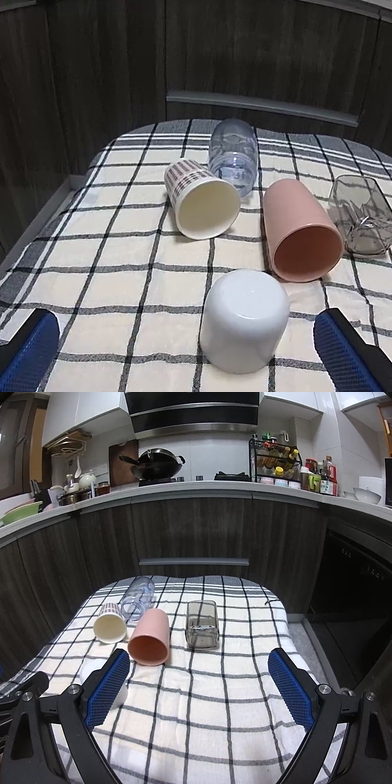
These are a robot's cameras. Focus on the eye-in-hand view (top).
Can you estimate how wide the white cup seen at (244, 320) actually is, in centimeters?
6.1 centimeters.

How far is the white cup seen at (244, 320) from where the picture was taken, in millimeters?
211 millimeters.

